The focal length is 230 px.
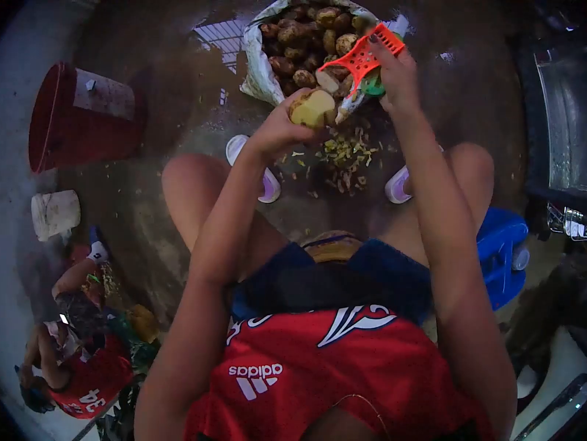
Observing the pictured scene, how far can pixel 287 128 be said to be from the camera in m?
0.27

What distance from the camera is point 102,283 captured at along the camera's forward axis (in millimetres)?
1051

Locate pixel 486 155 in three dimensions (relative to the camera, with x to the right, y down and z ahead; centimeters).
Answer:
(30.3, -10.3, 24.8)

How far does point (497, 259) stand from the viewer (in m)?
0.41

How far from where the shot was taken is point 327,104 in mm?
252

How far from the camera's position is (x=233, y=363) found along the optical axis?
7.49 inches

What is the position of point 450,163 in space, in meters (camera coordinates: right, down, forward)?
(0.235, -0.086, 0.273)

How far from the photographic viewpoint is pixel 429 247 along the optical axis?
0.28m

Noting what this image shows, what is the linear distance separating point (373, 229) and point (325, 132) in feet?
1.23

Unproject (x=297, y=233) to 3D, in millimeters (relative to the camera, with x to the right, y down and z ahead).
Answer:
(13, 47, 827)

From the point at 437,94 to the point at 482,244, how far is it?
22.90 inches

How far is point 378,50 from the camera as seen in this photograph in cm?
21.7

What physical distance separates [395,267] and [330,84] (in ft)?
0.96

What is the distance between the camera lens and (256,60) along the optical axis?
0.47 metres

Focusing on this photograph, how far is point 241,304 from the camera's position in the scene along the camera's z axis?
314 mm
